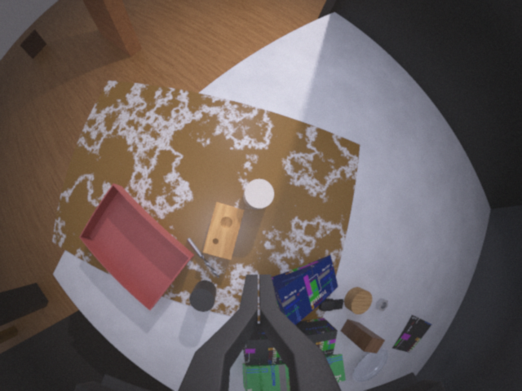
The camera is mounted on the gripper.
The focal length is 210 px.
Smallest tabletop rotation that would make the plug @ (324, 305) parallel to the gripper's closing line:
6°
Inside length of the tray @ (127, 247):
5.3 inches
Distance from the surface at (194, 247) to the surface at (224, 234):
1.7 inches
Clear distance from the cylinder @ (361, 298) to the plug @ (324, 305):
0.3 inches
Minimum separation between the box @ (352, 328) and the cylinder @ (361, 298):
0.6 inches
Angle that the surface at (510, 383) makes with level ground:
90°
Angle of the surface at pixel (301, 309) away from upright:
60°
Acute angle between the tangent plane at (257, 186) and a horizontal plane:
0°
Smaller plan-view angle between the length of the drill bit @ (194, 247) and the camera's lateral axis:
52°
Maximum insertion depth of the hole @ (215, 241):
0.3 inches
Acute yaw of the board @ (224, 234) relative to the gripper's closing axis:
75°
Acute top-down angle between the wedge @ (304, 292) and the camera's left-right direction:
17°
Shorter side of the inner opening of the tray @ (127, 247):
3.5 inches
